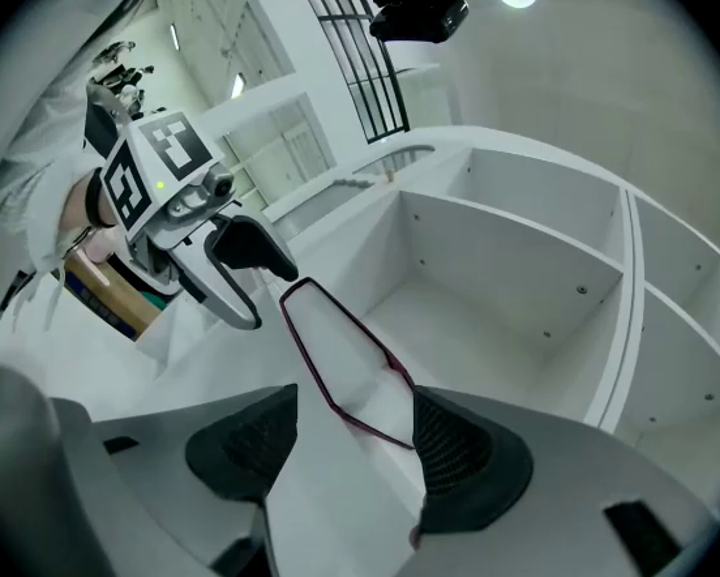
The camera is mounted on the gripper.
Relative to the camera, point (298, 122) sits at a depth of 2446 mm.
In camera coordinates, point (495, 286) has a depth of 350 mm.
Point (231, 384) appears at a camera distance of 385 mm.
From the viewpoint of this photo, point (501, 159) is 425 mm away.
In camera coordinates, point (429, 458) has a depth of 68 mm.
